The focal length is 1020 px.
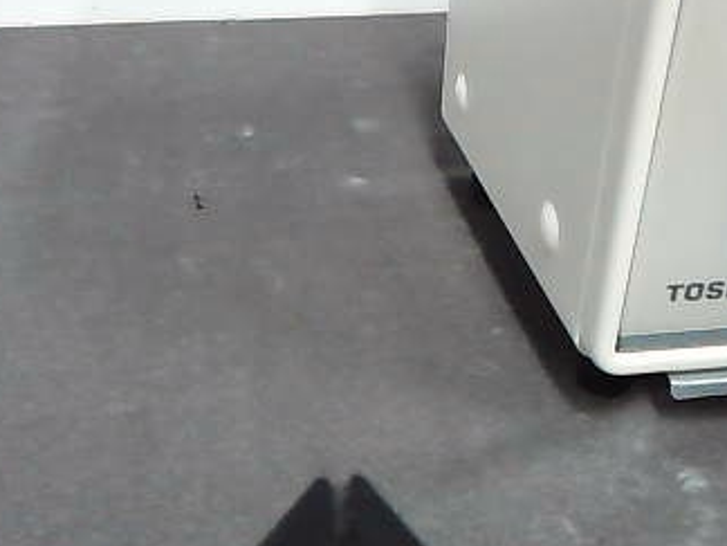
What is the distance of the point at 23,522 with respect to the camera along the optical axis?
29.9 centimetres

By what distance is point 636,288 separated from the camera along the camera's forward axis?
31.1cm

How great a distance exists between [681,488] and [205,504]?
0.481 feet

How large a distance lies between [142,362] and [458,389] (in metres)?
0.114

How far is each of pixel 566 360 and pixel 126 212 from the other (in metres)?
0.215

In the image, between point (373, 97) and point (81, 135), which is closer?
point (81, 135)

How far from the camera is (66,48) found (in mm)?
660

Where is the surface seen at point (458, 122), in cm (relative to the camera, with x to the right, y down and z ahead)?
(4.3, -6.8, 46.0)

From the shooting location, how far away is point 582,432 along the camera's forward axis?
34.1 cm

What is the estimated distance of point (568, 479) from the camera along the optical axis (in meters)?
0.321

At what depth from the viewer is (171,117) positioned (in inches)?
22.26

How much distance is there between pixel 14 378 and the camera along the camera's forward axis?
35.8 cm

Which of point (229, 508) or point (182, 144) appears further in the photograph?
point (182, 144)

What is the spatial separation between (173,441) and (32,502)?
4.8 centimetres

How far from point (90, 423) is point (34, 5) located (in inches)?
17.13

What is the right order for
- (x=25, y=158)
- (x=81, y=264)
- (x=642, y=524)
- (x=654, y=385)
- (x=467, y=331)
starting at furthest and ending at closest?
1. (x=25, y=158)
2. (x=81, y=264)
3. (x=467, y=331)
4. (x=654, y=385)
5. (x=642, y=524)

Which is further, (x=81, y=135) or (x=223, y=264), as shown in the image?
(x=81, y=135)

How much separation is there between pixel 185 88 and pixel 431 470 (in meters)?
0.352

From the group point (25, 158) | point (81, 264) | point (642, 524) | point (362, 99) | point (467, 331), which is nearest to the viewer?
point (642, 524)

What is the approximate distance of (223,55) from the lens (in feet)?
2.152

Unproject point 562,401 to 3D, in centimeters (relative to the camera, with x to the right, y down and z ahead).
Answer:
(6.9, 4.4, 35.5)

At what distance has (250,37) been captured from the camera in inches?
27.13

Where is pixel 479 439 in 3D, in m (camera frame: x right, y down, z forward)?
(0.038, 0.055, 0.337)
